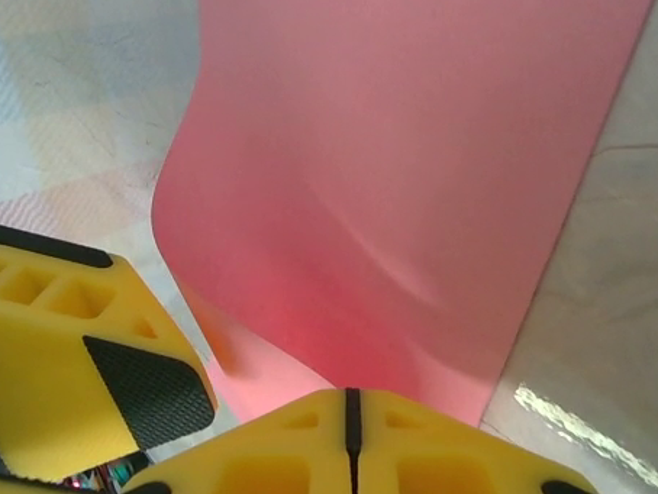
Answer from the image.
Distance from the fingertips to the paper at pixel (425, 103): 52 millimeters.
